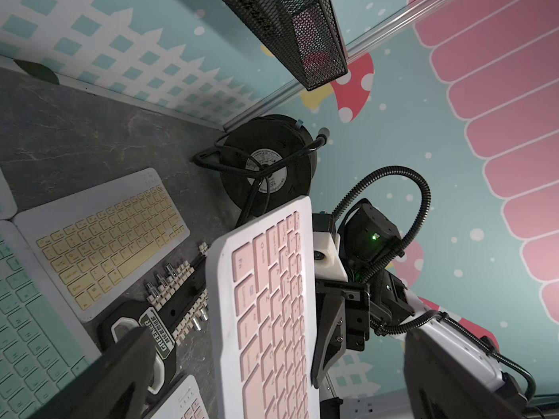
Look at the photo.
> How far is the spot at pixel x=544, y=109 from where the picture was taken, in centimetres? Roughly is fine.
64 centimeters.
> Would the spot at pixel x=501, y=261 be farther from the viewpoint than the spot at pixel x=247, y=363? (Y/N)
Y.
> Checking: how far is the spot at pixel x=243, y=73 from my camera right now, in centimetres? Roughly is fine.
68 centimeters.
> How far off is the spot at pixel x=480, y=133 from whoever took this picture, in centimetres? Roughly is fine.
69 centimeters.
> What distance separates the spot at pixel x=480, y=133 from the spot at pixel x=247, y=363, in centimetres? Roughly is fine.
81 centimeters.
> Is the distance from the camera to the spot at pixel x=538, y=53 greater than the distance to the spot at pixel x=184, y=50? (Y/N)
Y.
